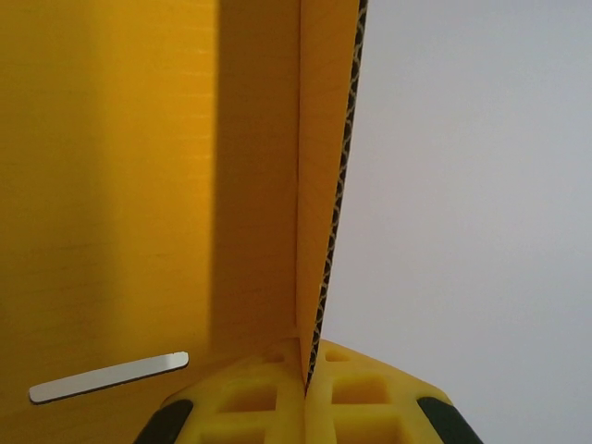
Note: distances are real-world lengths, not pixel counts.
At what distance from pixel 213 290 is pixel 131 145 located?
42 millimetres

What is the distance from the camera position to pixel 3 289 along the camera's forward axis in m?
0.082

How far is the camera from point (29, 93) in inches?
3.01

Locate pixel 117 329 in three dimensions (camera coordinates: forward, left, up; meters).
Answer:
(0.095, 0.048, -0.029)

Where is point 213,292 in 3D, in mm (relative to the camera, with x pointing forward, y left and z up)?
(98, 23, -19)

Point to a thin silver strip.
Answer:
[109,377]

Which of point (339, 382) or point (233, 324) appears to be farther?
point (233, 324)

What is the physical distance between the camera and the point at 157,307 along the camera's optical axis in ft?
0.312

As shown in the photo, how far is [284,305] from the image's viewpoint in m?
0.107

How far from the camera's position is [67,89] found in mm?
79

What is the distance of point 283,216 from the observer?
0.330 feet

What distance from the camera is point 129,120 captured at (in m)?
0.083

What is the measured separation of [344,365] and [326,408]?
0.58 inches

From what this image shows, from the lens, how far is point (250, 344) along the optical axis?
0.355 ft

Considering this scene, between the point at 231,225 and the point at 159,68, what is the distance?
41mm

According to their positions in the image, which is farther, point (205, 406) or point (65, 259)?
point (65, 259)

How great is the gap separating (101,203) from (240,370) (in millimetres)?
51
